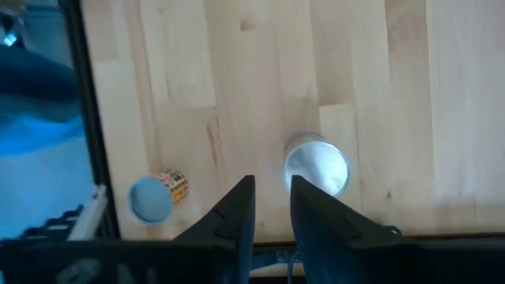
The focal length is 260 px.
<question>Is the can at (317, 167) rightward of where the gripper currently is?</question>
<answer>yes</answer>
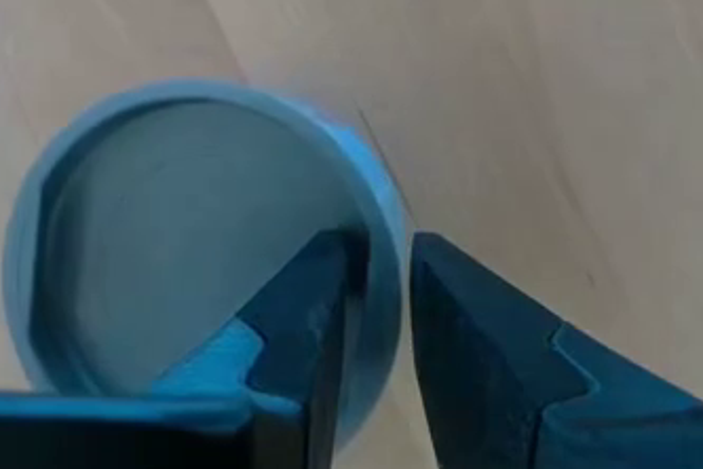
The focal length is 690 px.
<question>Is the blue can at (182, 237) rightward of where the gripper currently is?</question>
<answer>no</answer>
